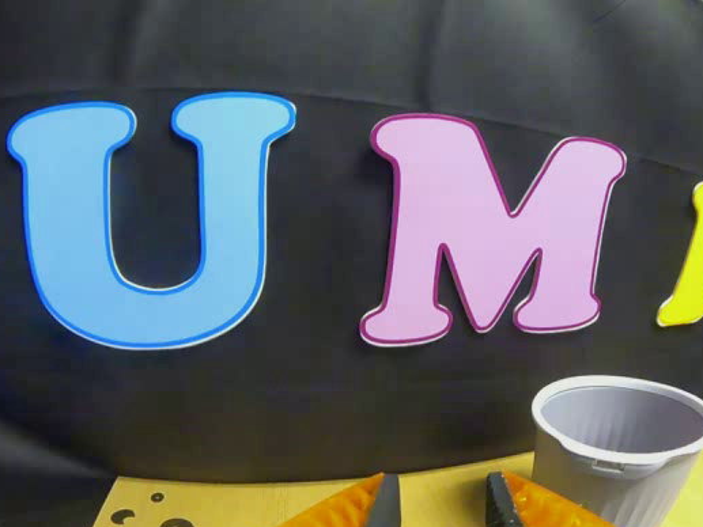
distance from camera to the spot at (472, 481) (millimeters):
606
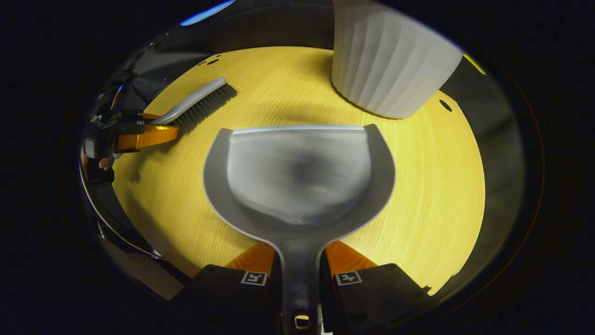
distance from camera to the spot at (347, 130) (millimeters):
175
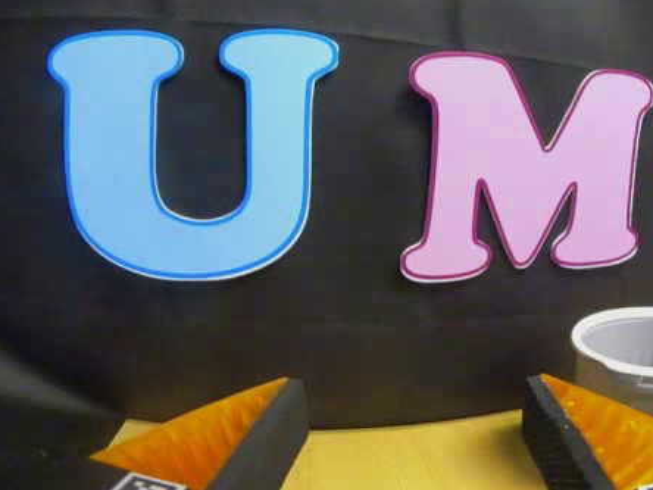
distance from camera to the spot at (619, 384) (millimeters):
374
